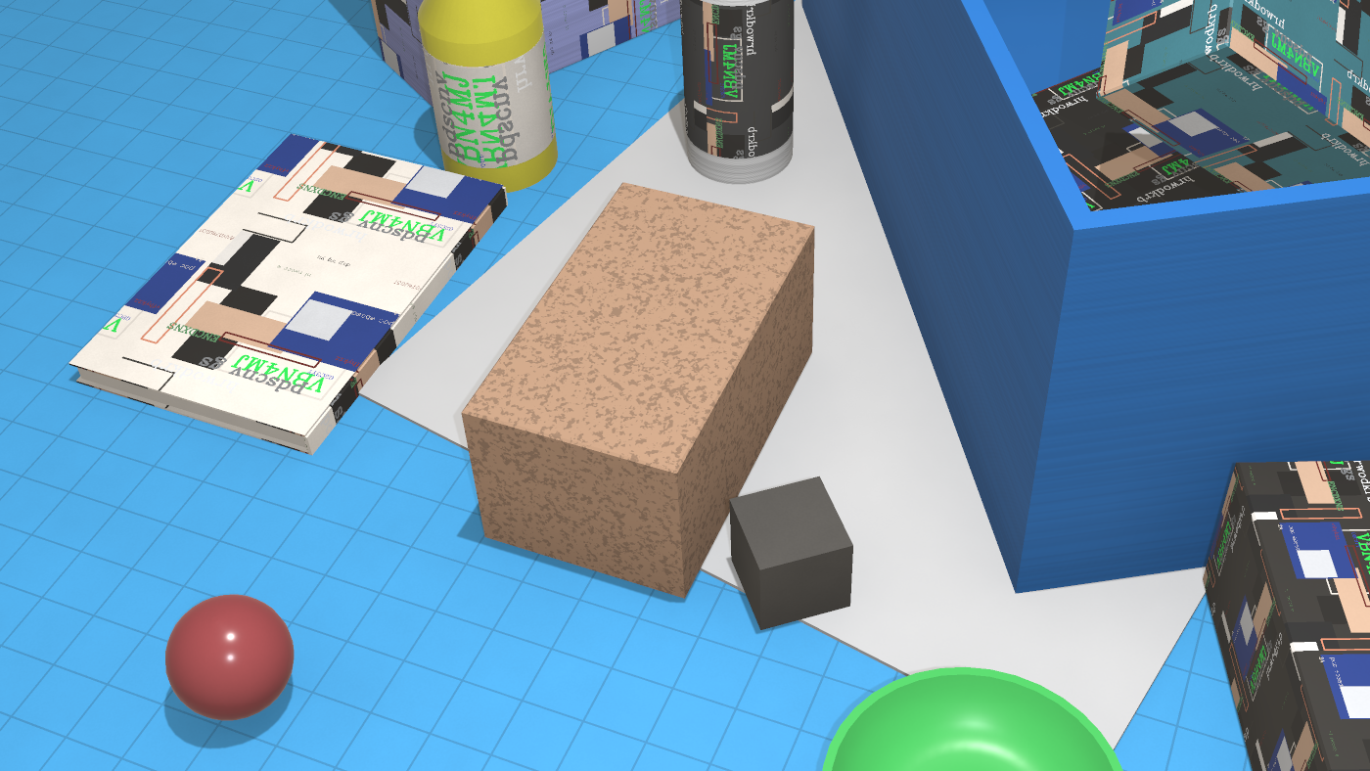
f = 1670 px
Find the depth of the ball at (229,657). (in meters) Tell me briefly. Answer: Looks like 0.552 m.
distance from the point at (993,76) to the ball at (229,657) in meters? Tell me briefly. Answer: The distance is about 0.316 m.
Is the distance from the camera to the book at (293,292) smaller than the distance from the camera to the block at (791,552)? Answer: no
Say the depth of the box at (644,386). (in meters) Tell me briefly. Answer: About 0.588 m from the camera.
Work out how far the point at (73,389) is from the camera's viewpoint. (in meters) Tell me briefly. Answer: The depth is 0.701 m.
